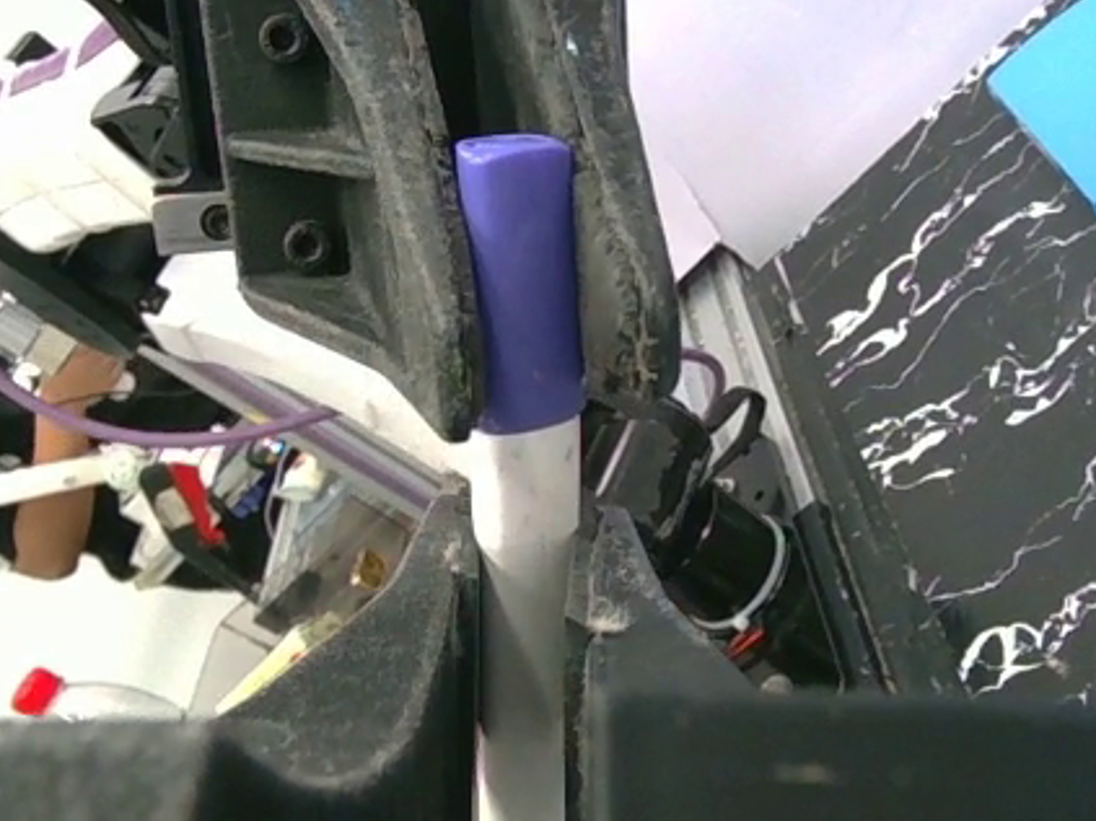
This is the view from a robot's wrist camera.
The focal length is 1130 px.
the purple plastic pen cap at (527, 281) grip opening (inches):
0.4
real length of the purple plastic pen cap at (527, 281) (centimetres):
3.0
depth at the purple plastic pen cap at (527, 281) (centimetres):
11.3
